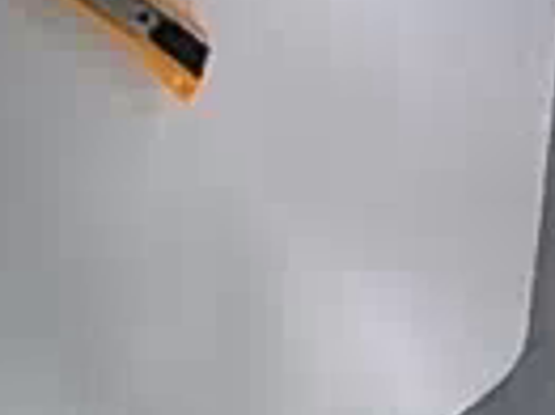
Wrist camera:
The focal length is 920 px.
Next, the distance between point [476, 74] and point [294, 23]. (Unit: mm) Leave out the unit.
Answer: 191
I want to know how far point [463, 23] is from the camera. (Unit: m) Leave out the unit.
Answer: 0.613
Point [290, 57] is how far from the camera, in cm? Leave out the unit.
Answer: 53.2
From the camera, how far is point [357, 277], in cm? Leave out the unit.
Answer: 70.5
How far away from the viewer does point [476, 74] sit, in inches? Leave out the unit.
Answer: 25.7
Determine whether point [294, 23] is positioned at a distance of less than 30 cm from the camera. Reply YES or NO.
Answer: NO
